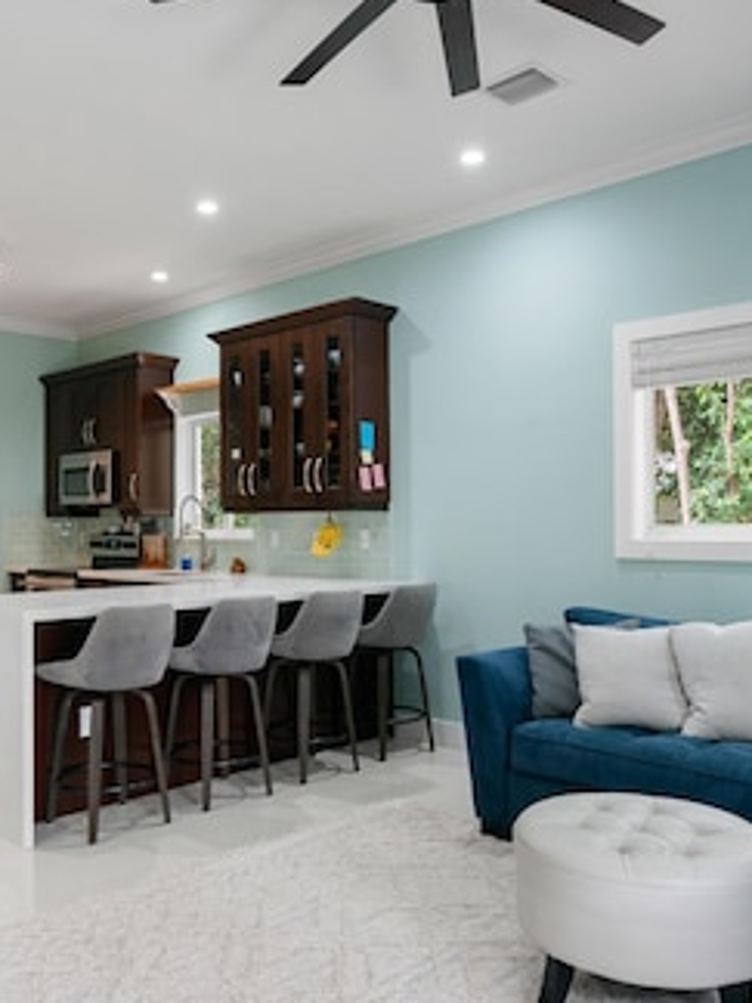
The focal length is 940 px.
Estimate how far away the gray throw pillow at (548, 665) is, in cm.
364.7
